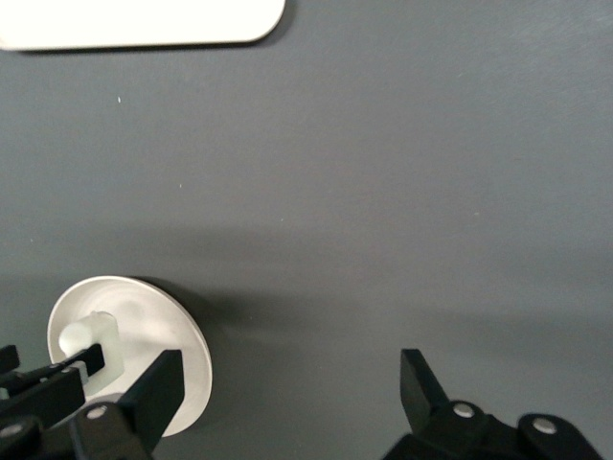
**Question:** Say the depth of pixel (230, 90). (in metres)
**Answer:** 0.339

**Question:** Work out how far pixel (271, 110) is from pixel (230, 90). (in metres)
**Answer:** 0.043

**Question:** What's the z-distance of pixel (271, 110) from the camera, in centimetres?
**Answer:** 33.7

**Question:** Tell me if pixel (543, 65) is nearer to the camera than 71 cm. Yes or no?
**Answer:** yes

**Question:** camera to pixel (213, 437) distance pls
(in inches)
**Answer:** 17.3

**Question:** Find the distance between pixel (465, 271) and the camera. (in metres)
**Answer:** 0.341

